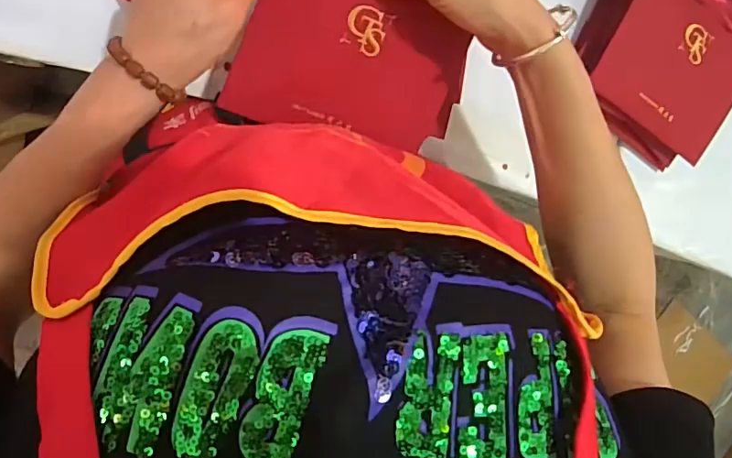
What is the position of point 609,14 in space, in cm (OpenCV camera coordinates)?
(20.4, -17.1, 40.4)

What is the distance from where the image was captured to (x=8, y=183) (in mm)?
261

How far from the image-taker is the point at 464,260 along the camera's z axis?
20.5 cm

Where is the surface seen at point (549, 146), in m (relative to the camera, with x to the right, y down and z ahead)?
(0.111, -0.048, 0.322)

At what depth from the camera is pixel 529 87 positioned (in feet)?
1.020

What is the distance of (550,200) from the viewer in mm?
334

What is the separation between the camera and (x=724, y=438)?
208.2 centimetres

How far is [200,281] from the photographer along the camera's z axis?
0.170m

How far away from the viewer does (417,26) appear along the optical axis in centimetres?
34.1

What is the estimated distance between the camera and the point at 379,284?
18.8 centimetres

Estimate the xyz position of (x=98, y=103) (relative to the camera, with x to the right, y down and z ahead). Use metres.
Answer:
(-0.137, -0.067, 0.265)

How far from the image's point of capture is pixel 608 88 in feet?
1.352
